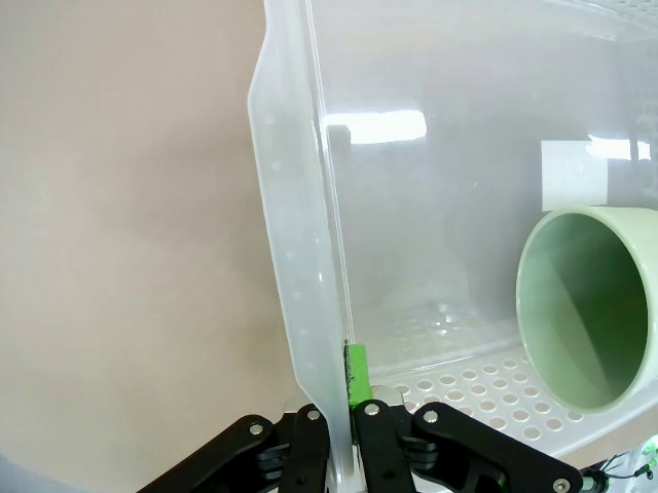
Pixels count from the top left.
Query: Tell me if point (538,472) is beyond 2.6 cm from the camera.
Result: yes
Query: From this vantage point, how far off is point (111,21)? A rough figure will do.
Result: 15 cm
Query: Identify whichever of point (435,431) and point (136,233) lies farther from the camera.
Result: point (136,233)
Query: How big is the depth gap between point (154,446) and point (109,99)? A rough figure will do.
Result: 6 cm
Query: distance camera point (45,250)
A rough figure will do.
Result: 19 cm
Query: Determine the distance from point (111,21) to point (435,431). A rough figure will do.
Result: 24 cm
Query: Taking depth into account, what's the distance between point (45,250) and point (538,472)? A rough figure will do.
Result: 26 cm
